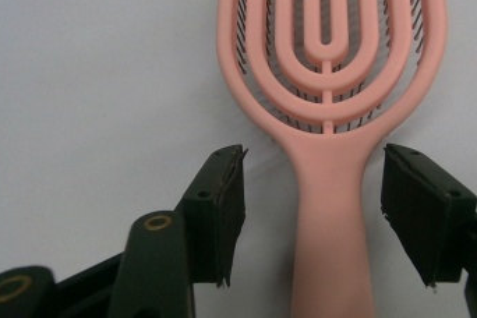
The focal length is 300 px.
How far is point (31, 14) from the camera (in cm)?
14.6
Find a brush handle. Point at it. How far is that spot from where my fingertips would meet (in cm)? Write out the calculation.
Where the fingertips would meet: pixel (308, 170), depth ~ 11.4 cm
Brush handle: pixel (332, 289), depth ~ 8.7 cm
Forward = object depth - fingertip depth = 8.7 - 11.4 = -2.7 cm
Right of the fingertips ~ 0.5 cm
Down from the fingertips ~ 3.2 cm
Straight-line distance = sqrt(forward**2 + right**2 + down**2) = sqrt((-2.7)**2 + 0.5**2 + 3.2**2) = 4.2 cm
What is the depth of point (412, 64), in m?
0.131
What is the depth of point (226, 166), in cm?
8.3
